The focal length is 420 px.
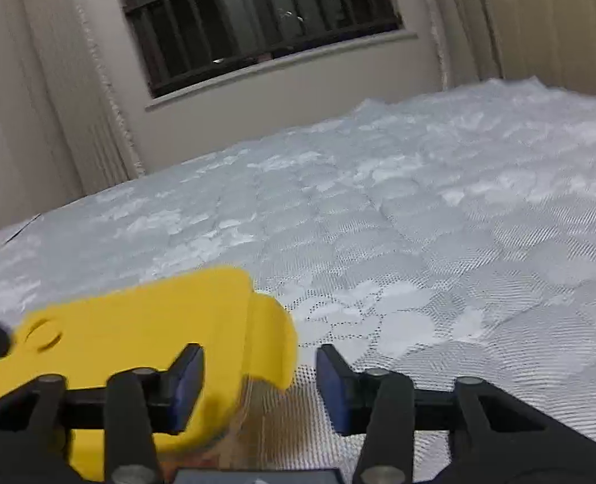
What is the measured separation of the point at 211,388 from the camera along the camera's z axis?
18.0 centimetres

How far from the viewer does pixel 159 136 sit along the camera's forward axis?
2078 millimetres

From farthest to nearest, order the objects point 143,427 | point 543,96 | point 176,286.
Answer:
point 543,96, point 176,286, point 143,427

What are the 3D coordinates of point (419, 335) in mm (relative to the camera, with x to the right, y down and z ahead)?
(83, 63, 275)

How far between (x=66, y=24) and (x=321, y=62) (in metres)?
1.349

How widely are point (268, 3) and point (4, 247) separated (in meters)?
1.750

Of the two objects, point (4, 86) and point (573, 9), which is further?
point (4, 86)

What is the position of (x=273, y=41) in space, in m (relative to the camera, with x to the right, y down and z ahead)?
(-0.108, -1.050, 2.045)

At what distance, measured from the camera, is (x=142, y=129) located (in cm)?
205.9

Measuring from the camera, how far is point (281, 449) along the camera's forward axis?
0.214 m

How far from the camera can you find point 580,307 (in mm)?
244

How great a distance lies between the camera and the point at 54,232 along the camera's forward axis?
93.4cm

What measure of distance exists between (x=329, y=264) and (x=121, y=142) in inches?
75.24

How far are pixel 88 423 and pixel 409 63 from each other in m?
2.251

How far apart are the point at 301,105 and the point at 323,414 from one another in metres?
2.008

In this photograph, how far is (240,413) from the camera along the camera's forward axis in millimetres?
178

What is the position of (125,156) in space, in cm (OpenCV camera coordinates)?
(-87.3, -44.2, 201.7)

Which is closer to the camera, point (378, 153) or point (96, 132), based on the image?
point (378, 153)

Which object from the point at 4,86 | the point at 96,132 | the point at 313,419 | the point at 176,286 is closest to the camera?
the point at 313,419

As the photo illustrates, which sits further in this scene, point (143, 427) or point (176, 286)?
point (176, 286)

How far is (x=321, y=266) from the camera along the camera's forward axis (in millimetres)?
406

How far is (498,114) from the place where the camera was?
30.56 inches

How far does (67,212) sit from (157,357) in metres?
1.118
